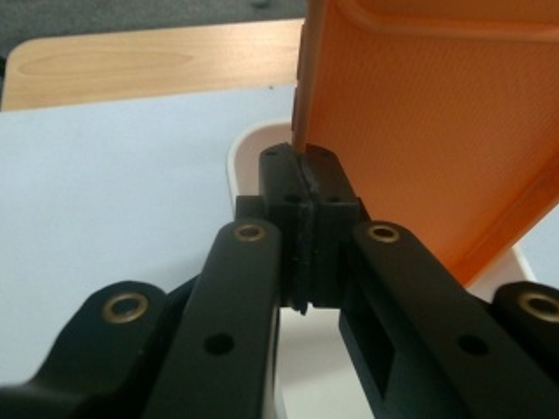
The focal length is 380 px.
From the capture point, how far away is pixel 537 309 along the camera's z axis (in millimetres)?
63

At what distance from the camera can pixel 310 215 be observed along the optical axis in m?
0.087

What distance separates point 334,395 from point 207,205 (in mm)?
126

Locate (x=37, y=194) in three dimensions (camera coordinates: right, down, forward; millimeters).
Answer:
(-145, -9, 221)

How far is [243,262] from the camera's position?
0.070 metres

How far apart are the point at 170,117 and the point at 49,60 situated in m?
0.130

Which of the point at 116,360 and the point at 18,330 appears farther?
the point at 18,330

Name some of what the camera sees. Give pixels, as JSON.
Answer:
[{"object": "case", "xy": [460, 131]}]

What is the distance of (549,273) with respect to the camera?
0.773 ft

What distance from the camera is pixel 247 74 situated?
1.022ft

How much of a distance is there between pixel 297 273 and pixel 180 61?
0.901 ft

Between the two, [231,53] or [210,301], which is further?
[231,53]

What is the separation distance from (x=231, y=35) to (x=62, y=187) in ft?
0.648

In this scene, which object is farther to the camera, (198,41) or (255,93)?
(198,41)

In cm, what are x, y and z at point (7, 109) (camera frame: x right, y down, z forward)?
(-20.1, -7.4, 27.1)

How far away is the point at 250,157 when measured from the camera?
0.146m

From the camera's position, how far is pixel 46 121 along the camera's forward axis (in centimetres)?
24.7

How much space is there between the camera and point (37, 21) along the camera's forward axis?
1178 millimetres
